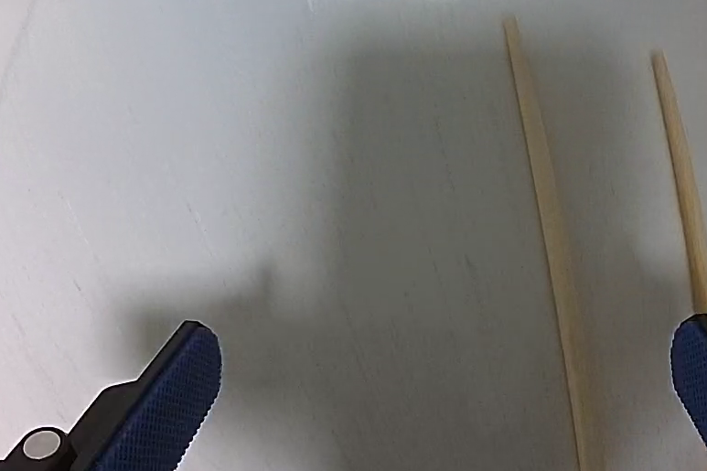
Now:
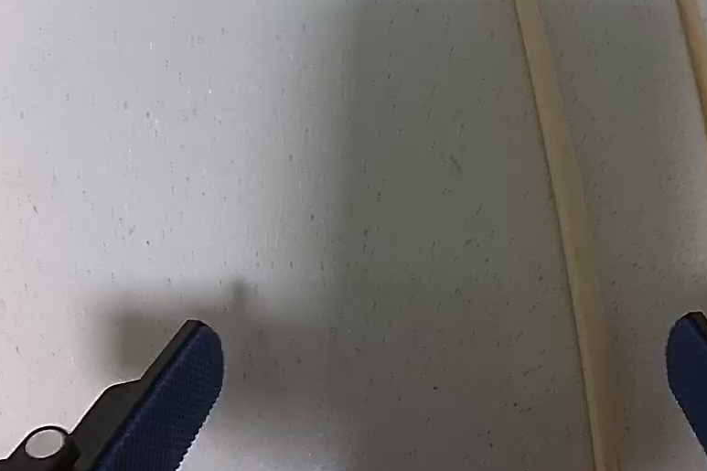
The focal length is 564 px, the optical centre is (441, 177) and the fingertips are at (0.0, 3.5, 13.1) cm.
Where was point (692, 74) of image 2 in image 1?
[664, 131]
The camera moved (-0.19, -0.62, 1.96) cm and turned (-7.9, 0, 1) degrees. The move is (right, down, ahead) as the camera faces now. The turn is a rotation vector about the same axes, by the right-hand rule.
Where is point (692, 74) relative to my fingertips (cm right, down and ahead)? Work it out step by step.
Match in image 1: (664, 131)
Lens distortion: too large to triangulate
Depth by eye ≈ 14.8 cm
Right of the camera ≈ 7.2 cm
Down from the camera ≈ -2.9 cm
Offset = (right, down, depth) − fingertips = (7.2, -2.9, 14.8) − (0.0, 3.5, 13.1) = (7.2, -6.4, 1.7) cm
Would closing now pinch that exact spot? no
